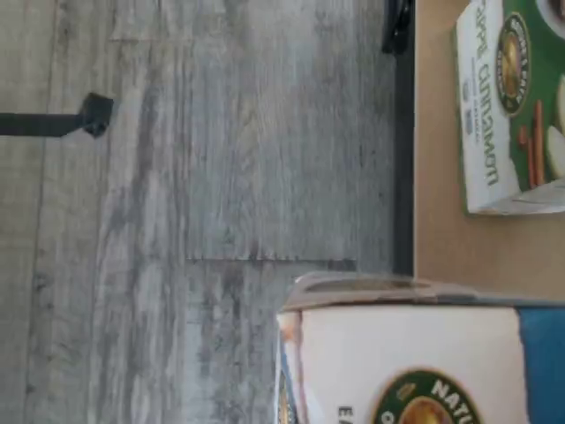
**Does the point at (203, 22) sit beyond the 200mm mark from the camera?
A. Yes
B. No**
A.

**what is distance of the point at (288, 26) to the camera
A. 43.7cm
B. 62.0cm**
A.

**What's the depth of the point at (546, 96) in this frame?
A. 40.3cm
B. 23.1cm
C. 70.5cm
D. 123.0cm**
B.

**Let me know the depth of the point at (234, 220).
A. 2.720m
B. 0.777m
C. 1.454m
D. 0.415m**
D.

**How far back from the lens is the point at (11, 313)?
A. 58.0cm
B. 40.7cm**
B.

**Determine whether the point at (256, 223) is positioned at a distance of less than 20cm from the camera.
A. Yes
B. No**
B.

